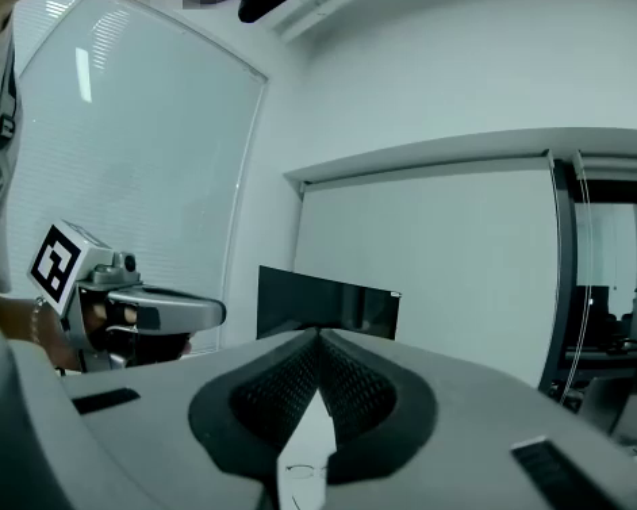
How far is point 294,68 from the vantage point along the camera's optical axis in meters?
1.200

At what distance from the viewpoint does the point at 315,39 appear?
1.276 m

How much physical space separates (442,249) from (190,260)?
3.916 feet

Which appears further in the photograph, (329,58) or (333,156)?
(329,58)

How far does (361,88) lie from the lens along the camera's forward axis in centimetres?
93.4

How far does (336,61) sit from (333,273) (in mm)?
1486

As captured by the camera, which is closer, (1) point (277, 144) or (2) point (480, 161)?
(2) point (480, 161)

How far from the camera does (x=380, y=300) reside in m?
0.621

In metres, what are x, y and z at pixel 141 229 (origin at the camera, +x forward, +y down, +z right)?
(0.753, -0.093, -0.804)

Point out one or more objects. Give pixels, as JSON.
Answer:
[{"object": "glasses", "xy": [304, 468]}]

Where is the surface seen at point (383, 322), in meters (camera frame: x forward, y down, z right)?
(0.615, 0.212, 0.199)

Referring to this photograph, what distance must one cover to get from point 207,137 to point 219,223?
1.571ft

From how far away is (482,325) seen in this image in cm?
68.7

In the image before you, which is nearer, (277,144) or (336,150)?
(336,150)

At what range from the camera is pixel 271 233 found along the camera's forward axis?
126.0 cm

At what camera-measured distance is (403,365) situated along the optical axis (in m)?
0.069

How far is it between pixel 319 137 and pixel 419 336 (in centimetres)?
117.4

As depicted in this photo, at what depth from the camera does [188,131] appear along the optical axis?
0.824m
